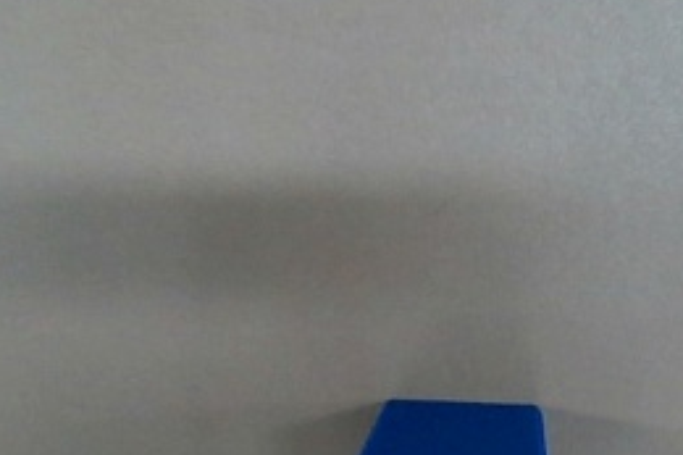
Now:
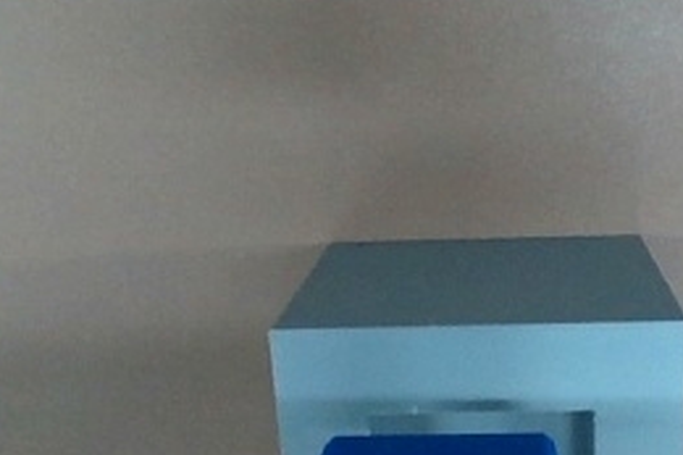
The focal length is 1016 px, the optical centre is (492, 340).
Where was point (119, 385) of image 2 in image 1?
out of view
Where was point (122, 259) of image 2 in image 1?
out of view
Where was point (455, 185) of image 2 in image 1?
out of view
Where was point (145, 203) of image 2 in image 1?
out of view
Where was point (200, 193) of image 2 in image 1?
out of view
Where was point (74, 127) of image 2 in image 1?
out of view
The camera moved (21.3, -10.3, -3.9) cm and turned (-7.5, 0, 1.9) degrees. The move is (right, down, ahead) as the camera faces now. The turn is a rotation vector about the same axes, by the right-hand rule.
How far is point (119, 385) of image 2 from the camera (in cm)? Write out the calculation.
Same point in image 1: out of view, so can't triangulate
Depth by eye ≈ 30.9 cm
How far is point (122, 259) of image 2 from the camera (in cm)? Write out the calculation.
Same point in image 1: out of view, so can't triangulate
Depth by eye ≈ 29.7 cm
